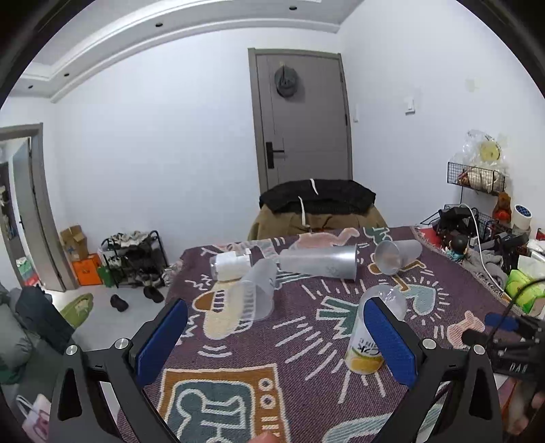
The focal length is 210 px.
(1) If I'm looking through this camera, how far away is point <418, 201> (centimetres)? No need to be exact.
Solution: ~105 centimetres
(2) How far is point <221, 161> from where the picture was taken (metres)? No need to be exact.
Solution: ~1.68 metres
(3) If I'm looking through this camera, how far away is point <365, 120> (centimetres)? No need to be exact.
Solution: ~142 centimetres
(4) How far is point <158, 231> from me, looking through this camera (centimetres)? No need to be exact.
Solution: ~181 centimetres
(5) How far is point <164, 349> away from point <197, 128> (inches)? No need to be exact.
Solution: ~73 inches
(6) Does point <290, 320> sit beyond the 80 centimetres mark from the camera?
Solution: Nope
